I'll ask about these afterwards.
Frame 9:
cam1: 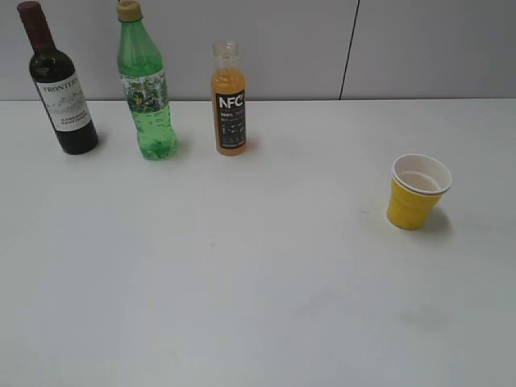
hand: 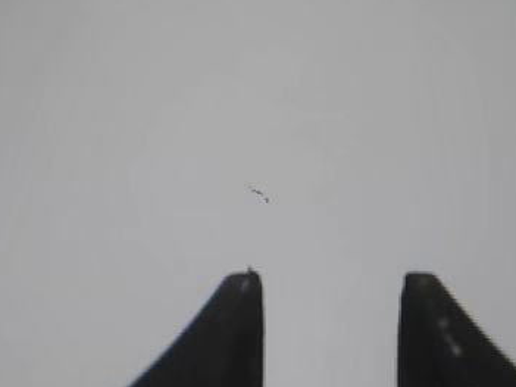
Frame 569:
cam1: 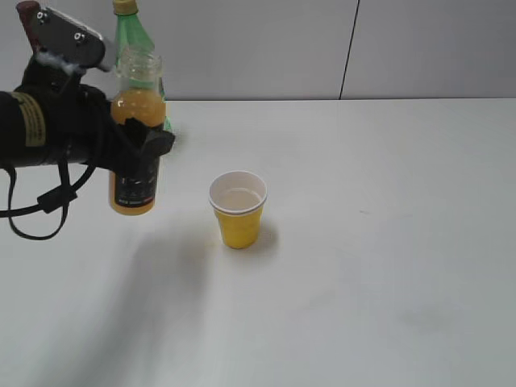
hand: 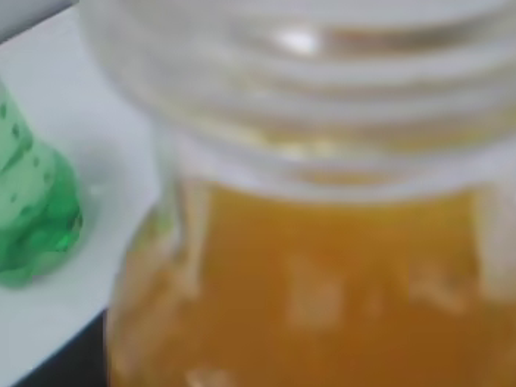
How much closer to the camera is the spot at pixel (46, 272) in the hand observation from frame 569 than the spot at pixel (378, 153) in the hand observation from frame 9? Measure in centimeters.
9 centimetres.
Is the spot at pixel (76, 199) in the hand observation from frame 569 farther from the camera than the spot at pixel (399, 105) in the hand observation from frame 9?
No.
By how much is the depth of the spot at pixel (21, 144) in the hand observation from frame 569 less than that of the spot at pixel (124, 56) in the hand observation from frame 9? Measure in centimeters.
15 centimetres.
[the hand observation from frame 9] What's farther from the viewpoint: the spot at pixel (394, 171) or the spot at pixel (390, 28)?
The spot at pixel (390, 28).
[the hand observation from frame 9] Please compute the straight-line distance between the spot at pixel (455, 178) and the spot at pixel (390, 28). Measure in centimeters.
12 centimetres.
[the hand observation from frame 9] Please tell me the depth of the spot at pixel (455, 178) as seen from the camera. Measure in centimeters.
37 centimetres.
